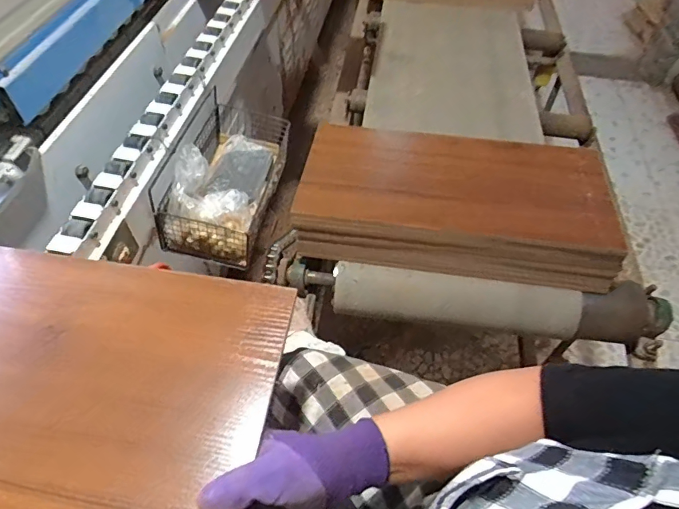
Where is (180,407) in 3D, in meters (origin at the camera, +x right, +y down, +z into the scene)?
(-0.130, 0.125, 0.367)

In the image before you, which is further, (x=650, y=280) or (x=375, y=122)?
(x=650, y=280)

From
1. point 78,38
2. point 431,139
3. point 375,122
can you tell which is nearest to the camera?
point 78,38

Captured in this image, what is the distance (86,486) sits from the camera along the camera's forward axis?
0.33 metres

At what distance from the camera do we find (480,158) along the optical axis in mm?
780

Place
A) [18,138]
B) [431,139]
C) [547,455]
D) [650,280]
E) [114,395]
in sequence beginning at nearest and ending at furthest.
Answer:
[547,455], [114,395], [18,138], [431,139], [650,280]

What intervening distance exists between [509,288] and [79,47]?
753 millimetres

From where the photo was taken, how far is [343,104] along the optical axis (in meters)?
1.16

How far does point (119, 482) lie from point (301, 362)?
0.997ft

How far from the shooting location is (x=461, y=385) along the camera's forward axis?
1.390 ft

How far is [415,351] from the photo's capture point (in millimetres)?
1472

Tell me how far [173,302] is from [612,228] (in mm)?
636

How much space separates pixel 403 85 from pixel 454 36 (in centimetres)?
32.6

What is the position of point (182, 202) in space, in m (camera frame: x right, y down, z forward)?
(-0.222, -0.074, 0.638)

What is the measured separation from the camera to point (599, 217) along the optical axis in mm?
690

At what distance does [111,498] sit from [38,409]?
101 mm

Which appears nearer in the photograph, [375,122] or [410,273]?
[410,273]

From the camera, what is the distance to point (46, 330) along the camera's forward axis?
1.326 ft

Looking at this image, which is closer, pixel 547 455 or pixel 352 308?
pixel 547 455

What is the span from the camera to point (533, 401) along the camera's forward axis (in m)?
0.40

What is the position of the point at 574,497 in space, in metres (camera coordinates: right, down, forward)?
(0.135, 0.140, 0.258)

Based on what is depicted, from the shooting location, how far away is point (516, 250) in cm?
69.8

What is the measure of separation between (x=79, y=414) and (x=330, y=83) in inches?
91.95
